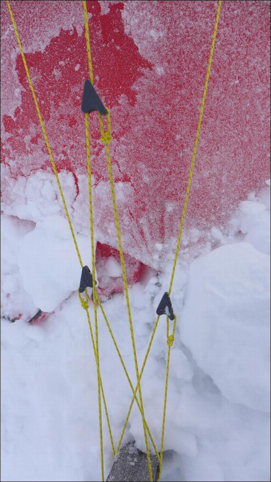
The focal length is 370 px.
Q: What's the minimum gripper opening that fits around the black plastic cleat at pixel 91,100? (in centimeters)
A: around 2.2 cm
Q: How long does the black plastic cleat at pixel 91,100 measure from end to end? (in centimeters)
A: around 4.4 cm
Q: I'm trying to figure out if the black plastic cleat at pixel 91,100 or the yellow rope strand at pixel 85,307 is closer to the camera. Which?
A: the black plastic cleat
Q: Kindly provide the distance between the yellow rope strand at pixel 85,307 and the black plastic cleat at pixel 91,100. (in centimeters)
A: around 27.1 cm
